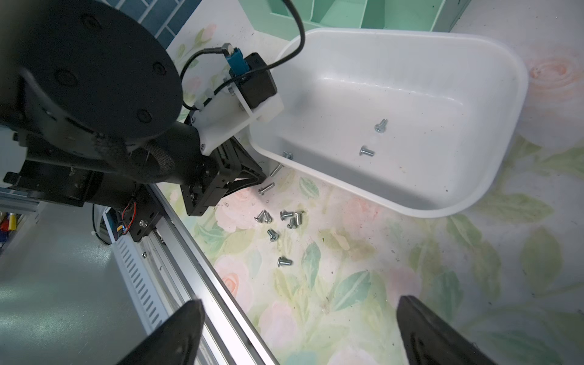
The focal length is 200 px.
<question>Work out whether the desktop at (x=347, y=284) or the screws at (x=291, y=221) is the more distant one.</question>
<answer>The screws</answer>
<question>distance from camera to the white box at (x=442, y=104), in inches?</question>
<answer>~9.4 in</answer>
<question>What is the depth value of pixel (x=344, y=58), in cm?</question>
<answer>~26.7 cm</answer>
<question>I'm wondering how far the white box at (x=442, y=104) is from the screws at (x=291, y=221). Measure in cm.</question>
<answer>~22.1 cm</answer>
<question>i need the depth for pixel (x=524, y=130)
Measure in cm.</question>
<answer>~20.5 cm</answer>
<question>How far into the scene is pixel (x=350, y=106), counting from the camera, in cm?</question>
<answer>~28.1 cm</answer>
